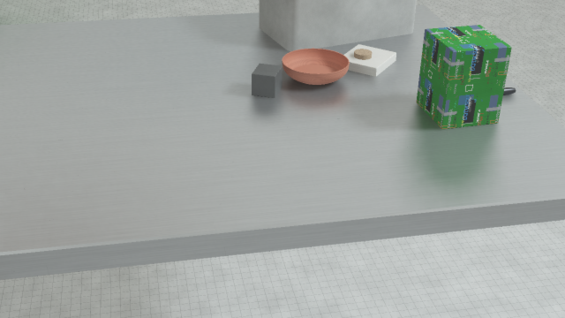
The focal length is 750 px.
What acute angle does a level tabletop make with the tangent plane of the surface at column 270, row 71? Around 1°
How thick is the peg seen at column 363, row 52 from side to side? Around 24 mm
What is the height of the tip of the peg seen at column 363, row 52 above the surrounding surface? Around 7 mm
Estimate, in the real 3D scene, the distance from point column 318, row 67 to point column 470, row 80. Around 232 mm
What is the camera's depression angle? Around 30°
